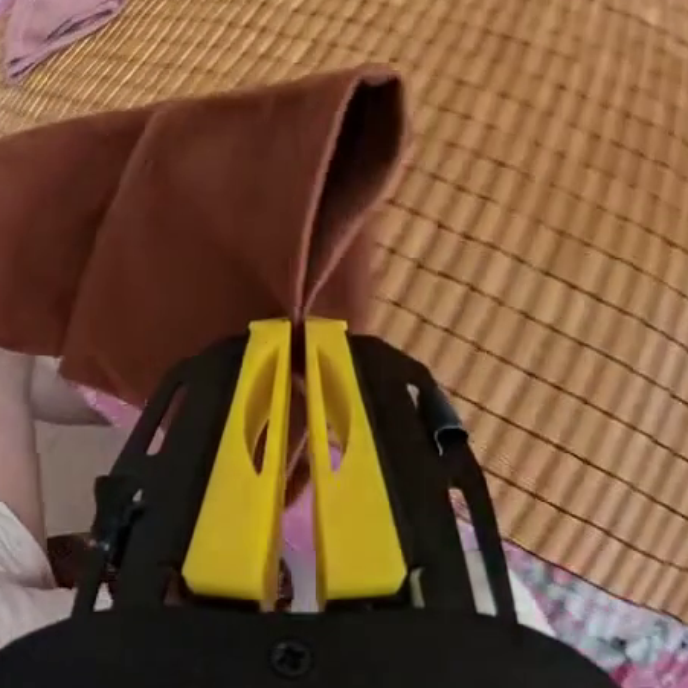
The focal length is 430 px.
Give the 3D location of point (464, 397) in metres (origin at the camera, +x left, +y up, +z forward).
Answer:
(-0.089, -0.039, 0.308)

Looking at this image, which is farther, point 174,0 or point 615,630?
point 174,0

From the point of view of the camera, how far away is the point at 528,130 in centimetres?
33.2

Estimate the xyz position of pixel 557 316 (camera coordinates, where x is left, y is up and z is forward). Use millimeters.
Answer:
(-162, 19, 304)

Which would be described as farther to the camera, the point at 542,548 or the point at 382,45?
the point at 382,45

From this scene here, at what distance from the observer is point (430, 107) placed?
34.9 cm

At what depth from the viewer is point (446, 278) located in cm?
32.3

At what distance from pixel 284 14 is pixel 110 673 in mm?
546

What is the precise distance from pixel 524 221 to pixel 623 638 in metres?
0.345

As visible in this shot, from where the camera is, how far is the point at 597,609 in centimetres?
26.7

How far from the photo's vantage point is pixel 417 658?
0.047 m

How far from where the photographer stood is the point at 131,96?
405mm

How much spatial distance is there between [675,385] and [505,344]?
145mm

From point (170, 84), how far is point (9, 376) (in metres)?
0.377

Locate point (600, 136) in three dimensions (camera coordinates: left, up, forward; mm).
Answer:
(-234, 179, 320)

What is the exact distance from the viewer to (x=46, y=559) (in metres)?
0.356

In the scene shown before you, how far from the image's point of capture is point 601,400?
0.289 m

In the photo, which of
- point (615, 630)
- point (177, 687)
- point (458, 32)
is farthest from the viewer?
point (458, 32)

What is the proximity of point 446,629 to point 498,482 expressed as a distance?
0.888 ft

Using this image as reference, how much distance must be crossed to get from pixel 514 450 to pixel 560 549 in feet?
0.280

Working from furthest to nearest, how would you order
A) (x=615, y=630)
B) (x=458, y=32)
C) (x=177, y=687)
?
(x=458, y=32) → (x=615, y=630) → (x=177, y=687)

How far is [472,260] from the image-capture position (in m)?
0.322
